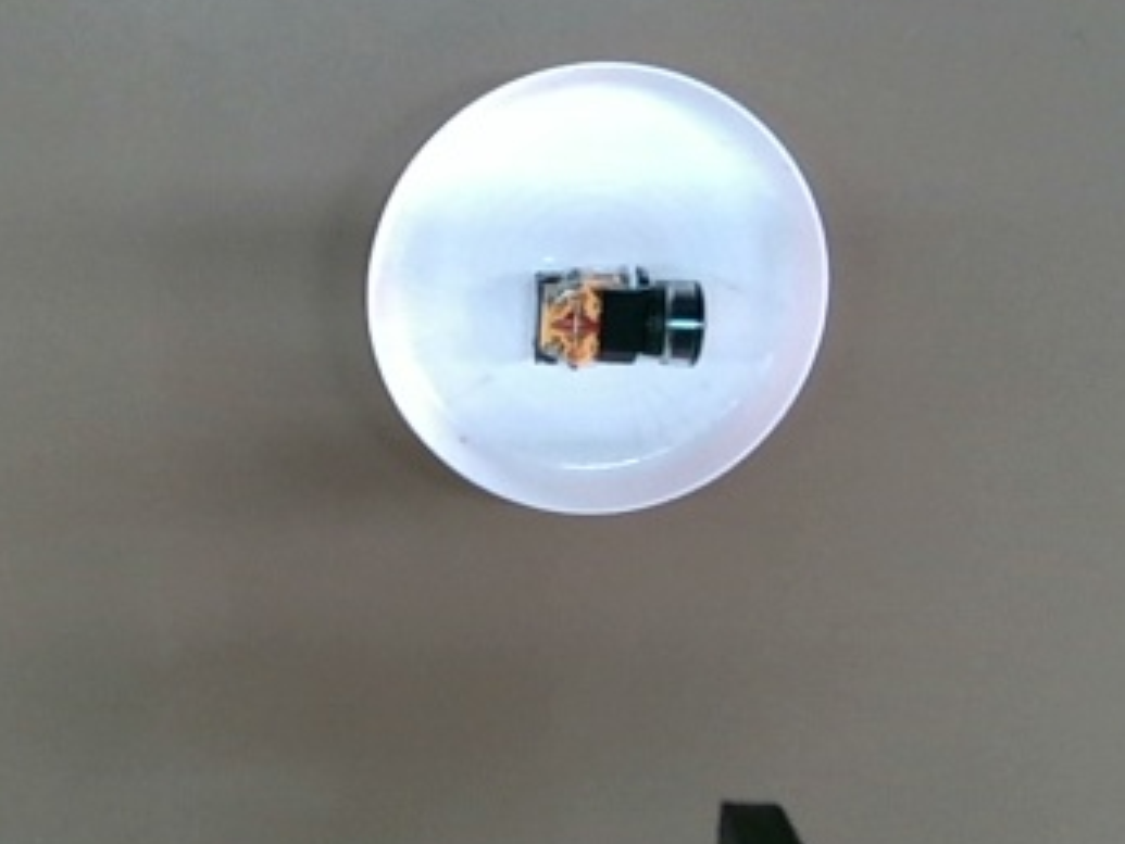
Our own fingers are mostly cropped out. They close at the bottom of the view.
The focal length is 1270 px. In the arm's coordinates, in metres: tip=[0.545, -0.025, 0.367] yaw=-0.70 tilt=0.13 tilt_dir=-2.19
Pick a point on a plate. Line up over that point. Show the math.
Plate: pixel (582, 171)
Going straight down, the gripper lands at: (395, 304)
Gap right in the image ≈ 0.076 m
Gap up in the image ≈ 0.052 m
Image right, in the arm's axes = (cos(yaw), sin(yaw)) = (cos(-0.70), sin(-0.70)) = (0.765, -0.644)
Image up, in the arm's axes = (-sin(yaw), cos(yaw)) = (0.644, 0.765)
Move = gap right × image right + gap up × image up = 0.076 × (0.765, -0.644) + 0.052 × (0.644, 0.765) = (0.092, -0.009) m
Goal = tip + move = (0.545, -0.025) + (0.092, -0.009) = (0.637, -0.034) m
Length of the move = √(0.092² + (-0.009)²) = 0.092 m
Lined up already (within 0.02 m)? 0.092 ≥ 0.02, so no
